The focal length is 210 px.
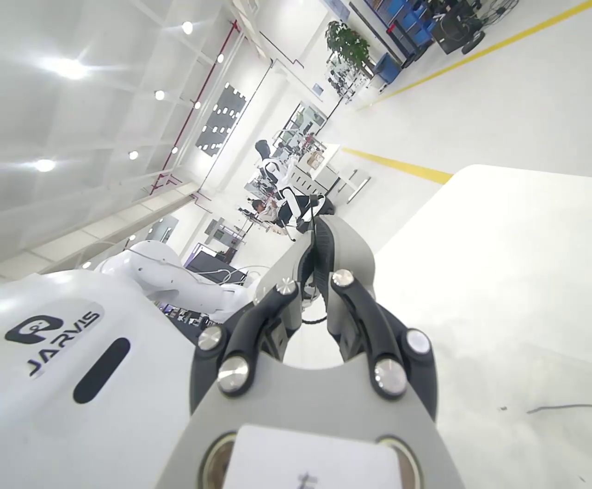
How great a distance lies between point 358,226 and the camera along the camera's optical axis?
2404 mm

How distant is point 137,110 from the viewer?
6.900 meters

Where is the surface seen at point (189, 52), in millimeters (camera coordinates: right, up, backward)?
(-4249, 6047, -7059)

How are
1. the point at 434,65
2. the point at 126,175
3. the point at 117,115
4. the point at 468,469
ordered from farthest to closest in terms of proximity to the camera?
the point at 126,175, the point at 117,115, the point at 434,65, the point at 468,469

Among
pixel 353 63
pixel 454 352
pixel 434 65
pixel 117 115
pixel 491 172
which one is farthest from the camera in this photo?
pixel 117 115

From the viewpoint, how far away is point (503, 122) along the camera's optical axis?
1.527m

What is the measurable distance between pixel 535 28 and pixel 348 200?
234.7 cm

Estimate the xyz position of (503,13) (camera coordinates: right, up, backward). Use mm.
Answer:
(2245, 2543, -2404)

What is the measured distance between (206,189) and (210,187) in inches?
7.74

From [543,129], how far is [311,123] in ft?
25.049

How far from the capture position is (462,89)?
2.255 metres

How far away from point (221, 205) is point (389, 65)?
22.427ft

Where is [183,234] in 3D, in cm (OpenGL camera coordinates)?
(-496.3, -20.3, -782.9)

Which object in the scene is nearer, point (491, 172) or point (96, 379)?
point (96, 379)

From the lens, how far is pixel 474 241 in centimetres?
48.3

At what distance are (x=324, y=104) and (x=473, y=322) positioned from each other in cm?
903.4

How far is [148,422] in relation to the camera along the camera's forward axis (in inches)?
9.63

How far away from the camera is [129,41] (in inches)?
226.58

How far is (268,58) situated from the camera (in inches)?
293.73

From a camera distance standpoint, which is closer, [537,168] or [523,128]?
[537,168]

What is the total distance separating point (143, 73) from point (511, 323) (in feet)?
31.951

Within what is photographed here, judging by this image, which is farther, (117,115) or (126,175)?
(126,175)

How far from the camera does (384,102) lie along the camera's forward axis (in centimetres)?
450.3
